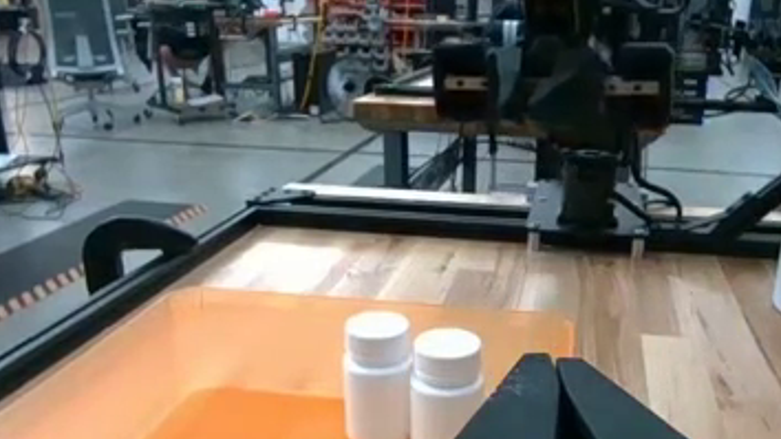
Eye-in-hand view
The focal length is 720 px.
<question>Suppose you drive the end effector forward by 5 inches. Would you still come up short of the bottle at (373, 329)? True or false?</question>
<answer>true</answer>
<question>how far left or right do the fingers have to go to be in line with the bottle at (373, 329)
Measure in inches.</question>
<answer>I need to move sideways to line up with the bottle at (373, 329), and the move is 3.1 inches to the left.</answer>
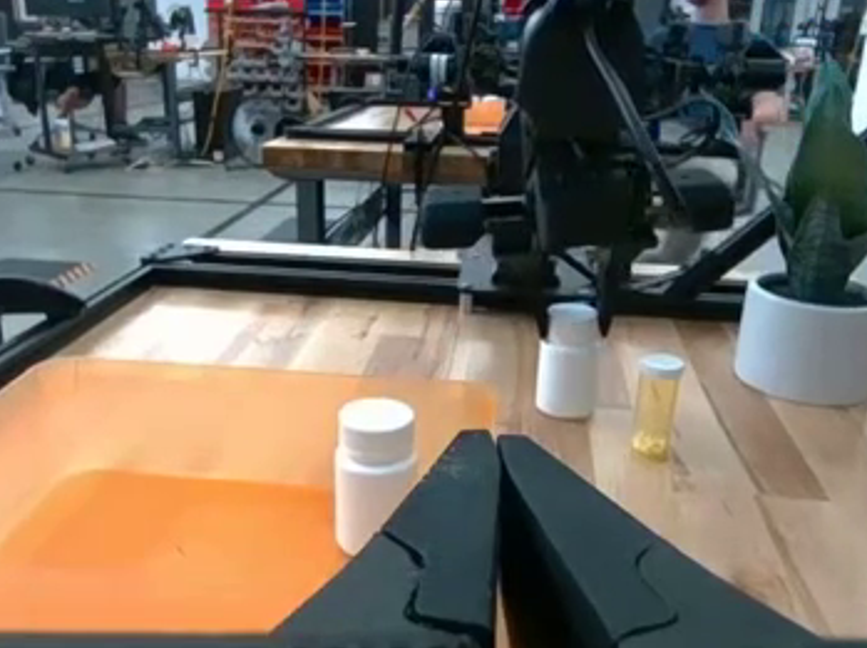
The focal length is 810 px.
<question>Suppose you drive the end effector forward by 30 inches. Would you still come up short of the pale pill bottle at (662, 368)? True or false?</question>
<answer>false</answer>
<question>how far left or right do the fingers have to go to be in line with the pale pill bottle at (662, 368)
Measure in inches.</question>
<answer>I need to move sideways to line up with the pale pill bottle at (662, 368), and the move is 5.1 inches to the right.</answer>
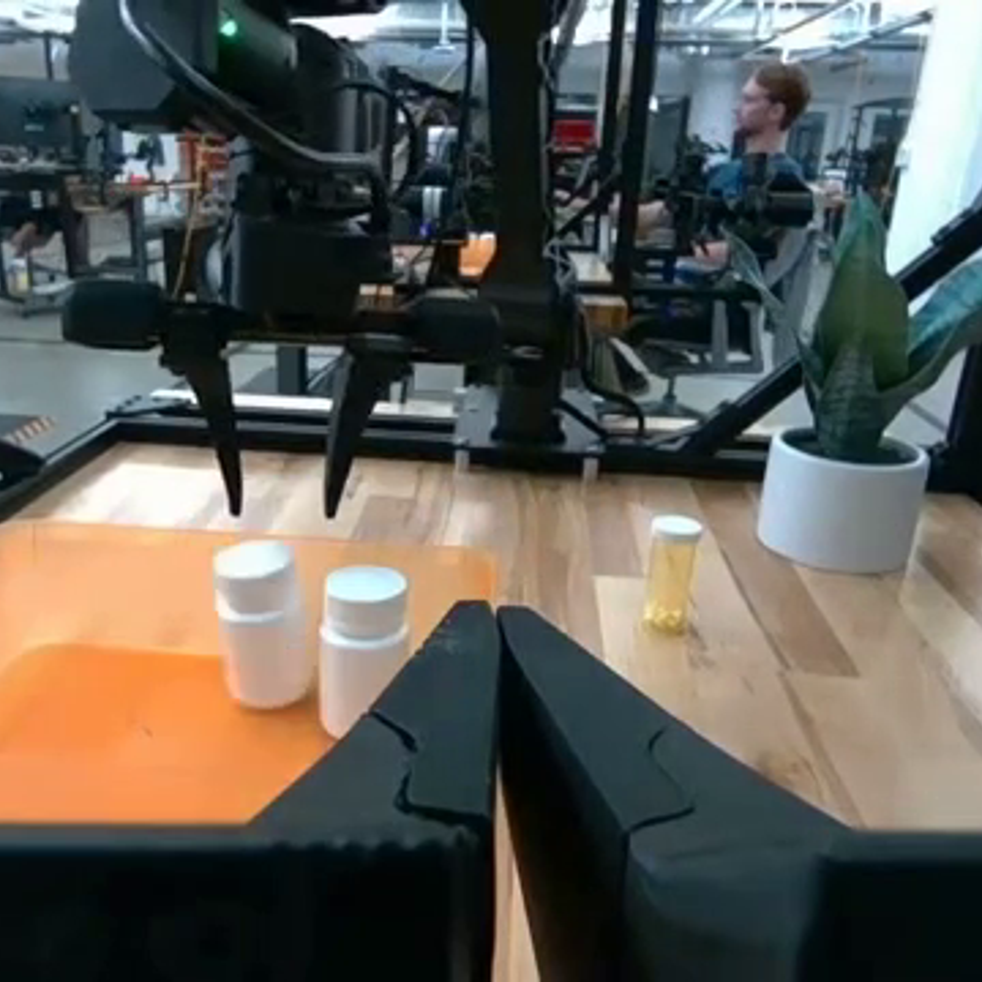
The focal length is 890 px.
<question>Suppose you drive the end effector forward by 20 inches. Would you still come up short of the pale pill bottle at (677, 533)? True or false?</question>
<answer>false</answer>
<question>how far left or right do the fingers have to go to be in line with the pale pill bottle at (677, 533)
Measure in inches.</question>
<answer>I need to move sideways to line up with the pale pill bottle at (677, 533), and the move is 5.1 inches to the right.</answer>
